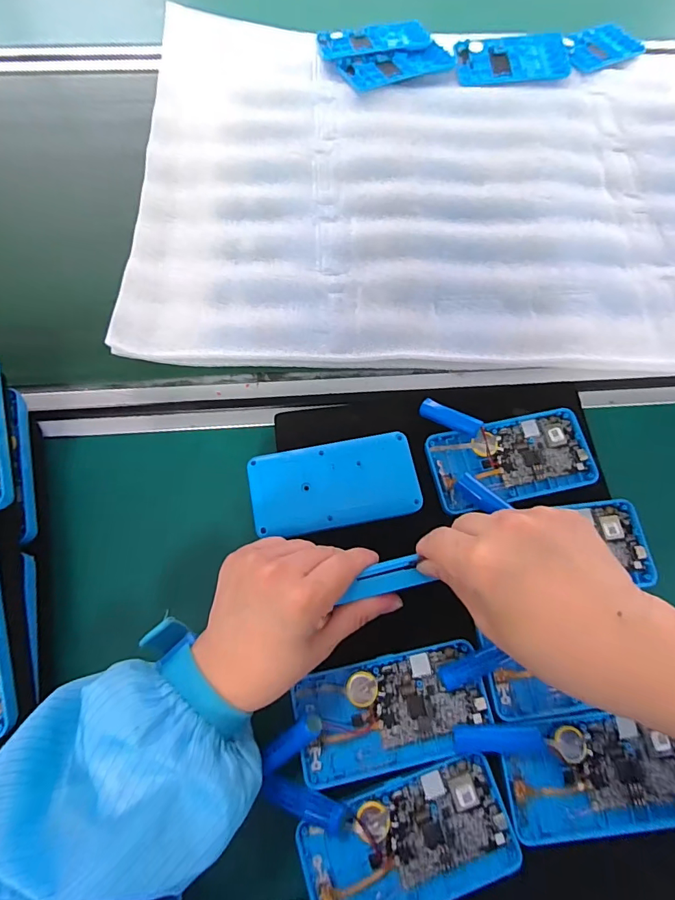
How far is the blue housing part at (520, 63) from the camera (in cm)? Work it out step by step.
Opposite edges: (456, 66), (569, 56)
Real size ≈ 12.3 cm
Apparent size = sqrt((569 - 456)^2 + (66 - 56)^2) = 113 px
Focal length ≈ 460 px
Distance from the camera = focal length * real size / apparent size = 460 * 12.3 / 113 = 50.1 cm
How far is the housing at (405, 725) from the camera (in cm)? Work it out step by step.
Opposite edges: (300, 754), (490, 705)
Real size ≈ 12.4 cm
Apparent size = sqrt((490 - 300)^2 + (754 - 705)^2) = 196 px
Distance from the camera = focal length * real size / apparent size = 460 * 12.4 / 196 = 29.1 cm
